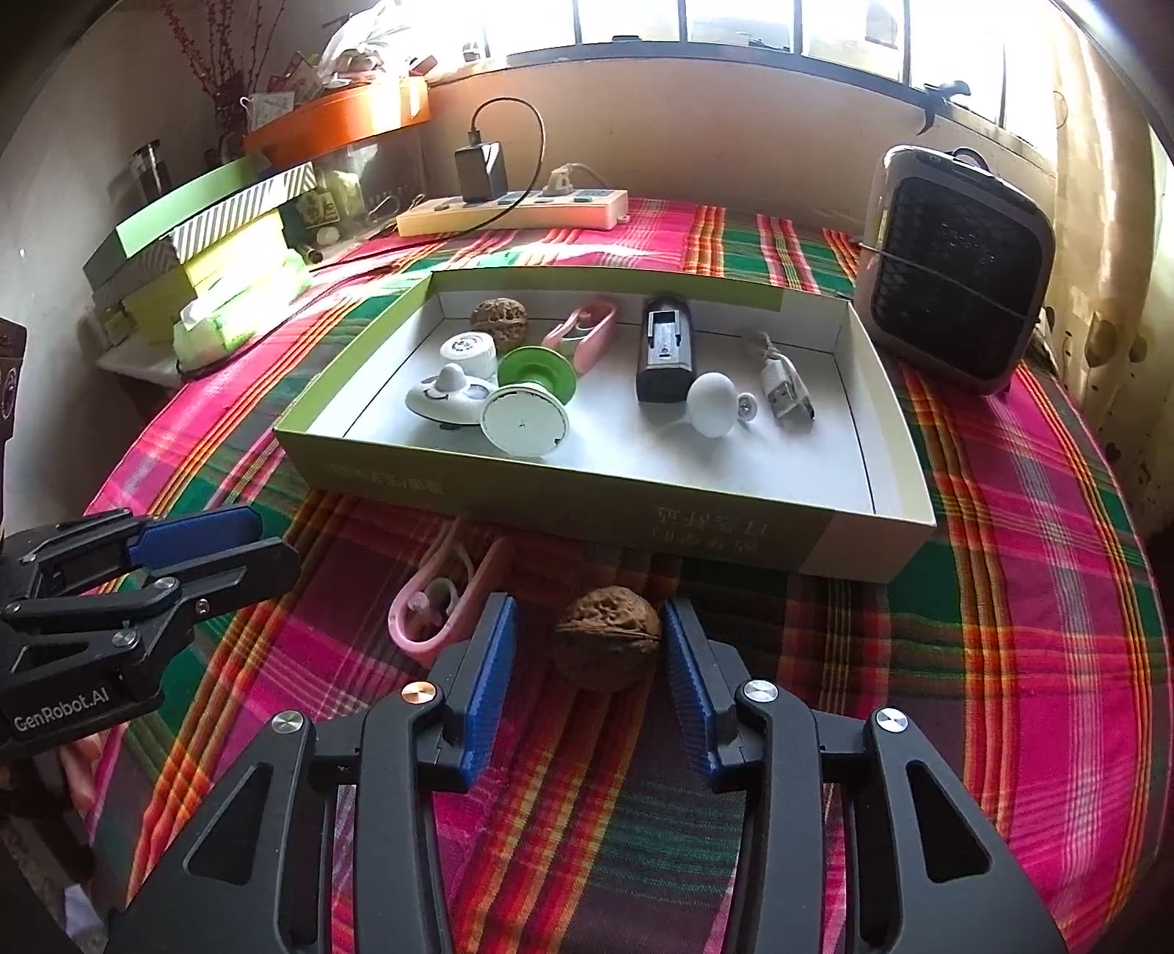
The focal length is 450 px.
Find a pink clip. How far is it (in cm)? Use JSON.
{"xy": [585, 336], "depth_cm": 21.6}
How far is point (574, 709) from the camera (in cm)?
11.8
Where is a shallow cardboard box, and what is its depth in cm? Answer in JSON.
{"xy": [821, 518], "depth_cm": 11.5}
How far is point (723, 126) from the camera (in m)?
0.396
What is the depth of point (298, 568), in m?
0.126
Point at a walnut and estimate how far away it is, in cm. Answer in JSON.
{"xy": [609, 634], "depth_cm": 10.3}
